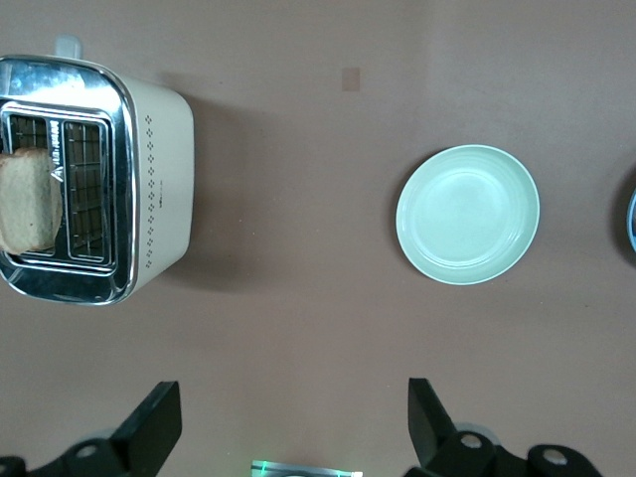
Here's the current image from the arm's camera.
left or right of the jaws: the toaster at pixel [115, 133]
Left for the toaster at pixel [115, 133].
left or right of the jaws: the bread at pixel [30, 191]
Left for the bread at pixel [30, 191].
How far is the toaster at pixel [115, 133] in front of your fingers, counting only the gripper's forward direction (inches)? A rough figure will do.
8 inches ahead.
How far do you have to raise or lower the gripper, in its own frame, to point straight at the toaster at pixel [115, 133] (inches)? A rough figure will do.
Move the gripper 6 inches up.
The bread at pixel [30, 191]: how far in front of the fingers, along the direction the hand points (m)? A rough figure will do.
Close to 0.22 metres.
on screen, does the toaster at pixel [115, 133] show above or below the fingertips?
The toaster at pixel [115, 133] appears above the fingertips in the camera image.
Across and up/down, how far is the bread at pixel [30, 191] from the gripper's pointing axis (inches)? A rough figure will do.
It's 11 inches left and 4 inches up.
